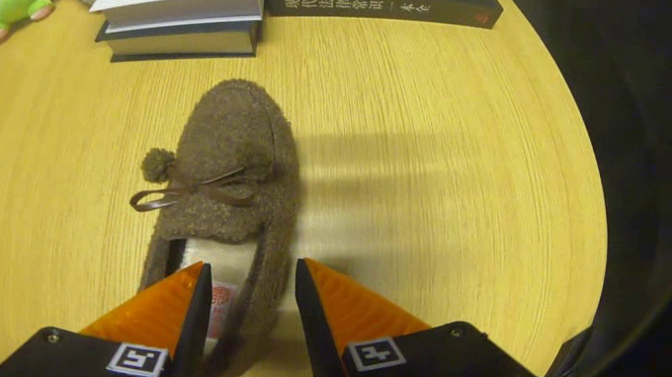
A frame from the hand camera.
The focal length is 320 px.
Question: depth from camera for the point at <102, 153>
Give it in millimetres.
Answer: 233 millimeters

Question: what depth is the brown shoe at <225, 186> at
Give it in millimetres.
Answer: 172 millimeters

Question: Please report the distance between the lens and the table at <433, 186>. Give it in millimetres.
Answer: 251 millimeters

Question: Identify the one closer to the camera: the point at <52, 205> or the point at <350, 366>.
Answer: the point at <350, 366>

Question: what is distance of the point at <248, 73> to the camera
Give it in millimetres.
Answer: 269 millimeters

Question: depth from camera for the point at <518, 193>
Give it in millimetres.
Answer: 256 millimeters

